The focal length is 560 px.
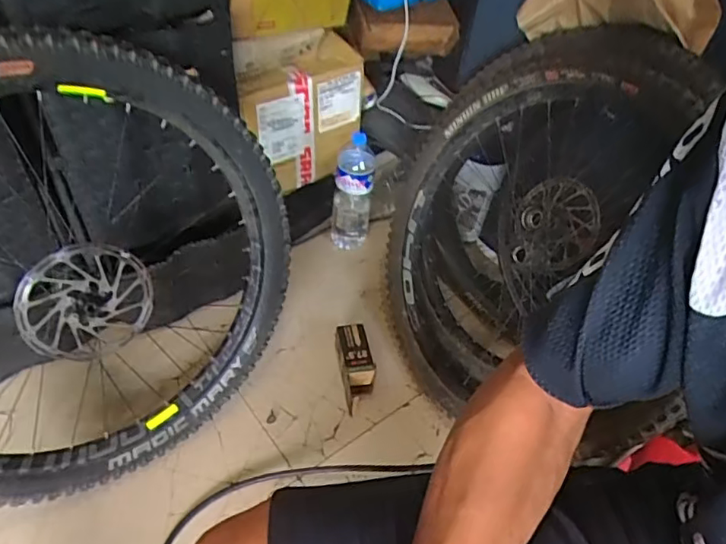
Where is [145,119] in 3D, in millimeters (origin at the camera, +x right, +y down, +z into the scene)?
(-316, -222, 807)

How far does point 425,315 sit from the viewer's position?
1.156 meters

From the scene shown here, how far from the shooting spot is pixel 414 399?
43.58 inches

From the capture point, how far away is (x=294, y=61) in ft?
3.514

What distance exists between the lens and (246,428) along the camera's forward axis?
1032 millimetres

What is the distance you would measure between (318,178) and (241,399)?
1.785 ft

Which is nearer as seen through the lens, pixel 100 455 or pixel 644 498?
pixel 644 498

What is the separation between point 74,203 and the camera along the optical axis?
0.917 m

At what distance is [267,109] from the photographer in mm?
1070

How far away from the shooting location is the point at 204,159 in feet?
3.107

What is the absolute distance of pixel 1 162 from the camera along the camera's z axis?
0.754 metres

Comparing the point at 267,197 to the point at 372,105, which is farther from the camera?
the point at 372,105

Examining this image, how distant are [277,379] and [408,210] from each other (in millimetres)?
442

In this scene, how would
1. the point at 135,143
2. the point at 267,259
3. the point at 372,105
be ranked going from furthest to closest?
the point at 372,105, the point at 267,259, the point at 135,143

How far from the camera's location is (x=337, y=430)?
1054mm

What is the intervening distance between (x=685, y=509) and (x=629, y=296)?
0.483 ft

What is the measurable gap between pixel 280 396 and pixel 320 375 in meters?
0.100

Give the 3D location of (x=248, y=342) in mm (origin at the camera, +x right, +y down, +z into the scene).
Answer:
(-206, 127, 1003)

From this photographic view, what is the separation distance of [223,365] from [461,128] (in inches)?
25.13

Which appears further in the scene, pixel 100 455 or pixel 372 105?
pixel 372 105

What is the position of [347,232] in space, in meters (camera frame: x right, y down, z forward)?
(-0.038, -0.097, 1.372)

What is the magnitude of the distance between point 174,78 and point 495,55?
2.251 ft

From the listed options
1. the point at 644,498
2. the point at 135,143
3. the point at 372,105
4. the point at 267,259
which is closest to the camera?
the point at 644,498
